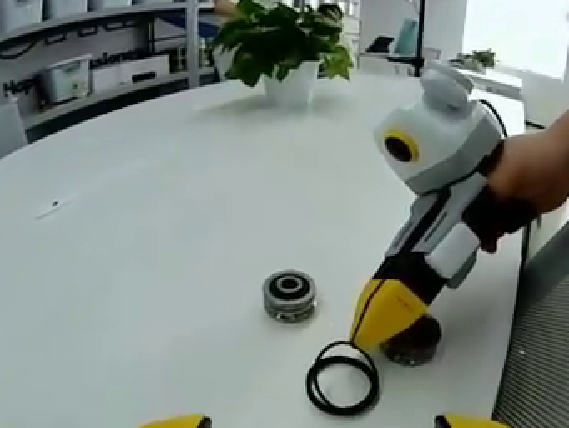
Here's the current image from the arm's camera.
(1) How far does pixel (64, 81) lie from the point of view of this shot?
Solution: 181.8 centimeters from the camera.
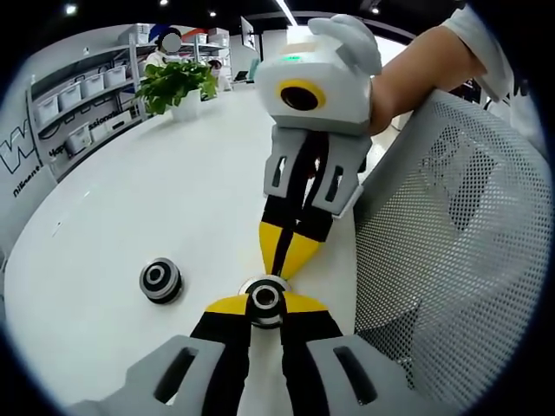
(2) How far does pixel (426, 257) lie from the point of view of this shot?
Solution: 11.2 centimeters from the camera.
